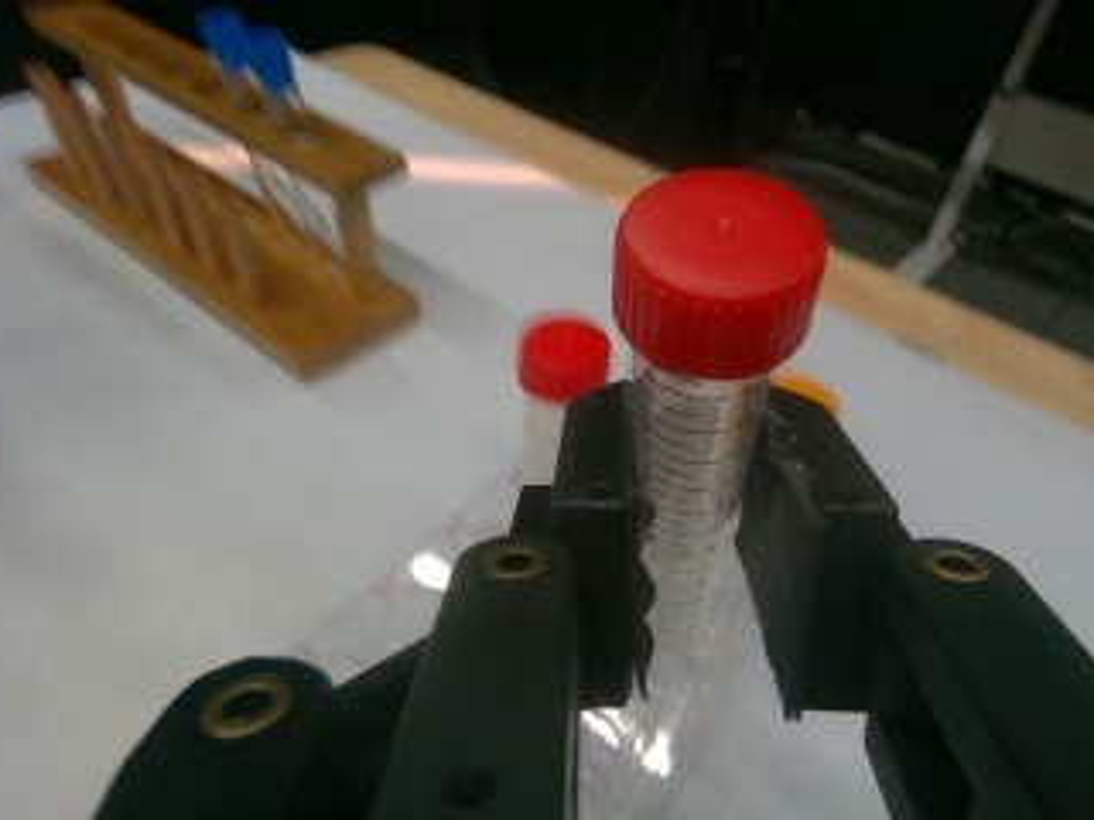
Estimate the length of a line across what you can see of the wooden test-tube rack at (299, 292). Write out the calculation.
Physical size ≈ 21.1 cm
Edges: (41, 101), (415, 301)
Size in pixels = √((415 - 41)² + (301 - 101)²) = 424 px
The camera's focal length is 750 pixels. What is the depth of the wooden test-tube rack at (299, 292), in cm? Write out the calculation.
Depth = focal length · physical size / size in pixels = 750 · 21.1 / 424 = 37.3 cm
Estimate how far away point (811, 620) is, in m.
0.076
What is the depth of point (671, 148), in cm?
164.6
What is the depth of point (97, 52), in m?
0.354
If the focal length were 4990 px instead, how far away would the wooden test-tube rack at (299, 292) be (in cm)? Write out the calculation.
Depth = focal length · physical size / size in pixels = 4990 · 21.1 / 424 = 248.3 cm
